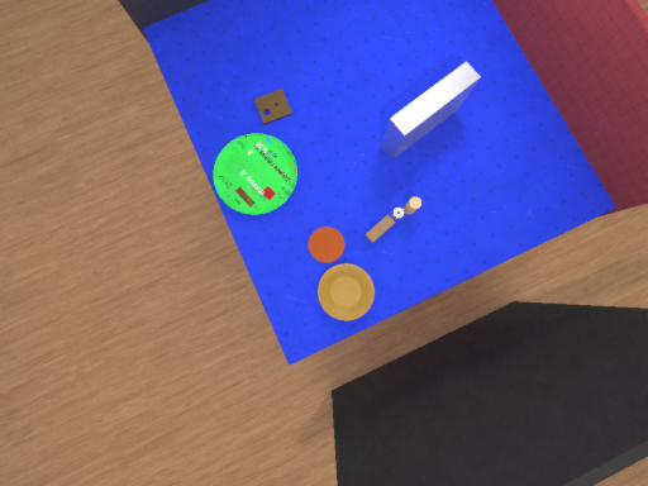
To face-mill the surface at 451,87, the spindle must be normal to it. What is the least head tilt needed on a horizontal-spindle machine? 89 deg.
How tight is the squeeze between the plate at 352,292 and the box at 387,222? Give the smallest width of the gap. 0.071 meters.
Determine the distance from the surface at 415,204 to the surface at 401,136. 0.165 meters.
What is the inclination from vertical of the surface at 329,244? 90 deg.
